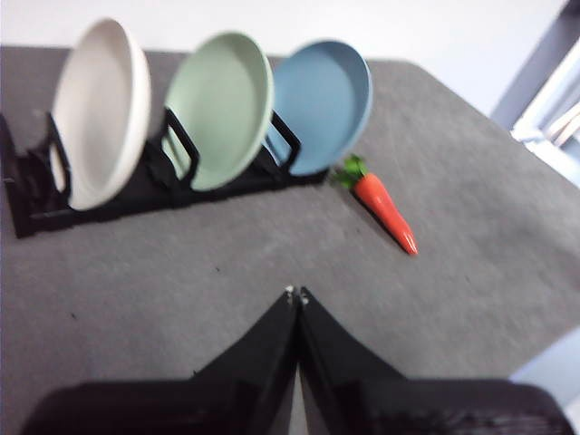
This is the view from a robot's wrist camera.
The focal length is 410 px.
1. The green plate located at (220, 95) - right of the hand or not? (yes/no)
No.
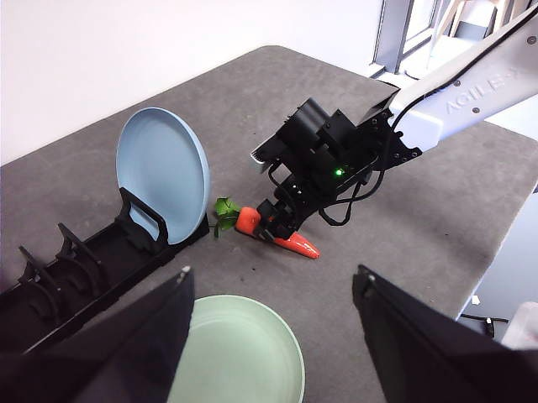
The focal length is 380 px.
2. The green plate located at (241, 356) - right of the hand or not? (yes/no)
No.
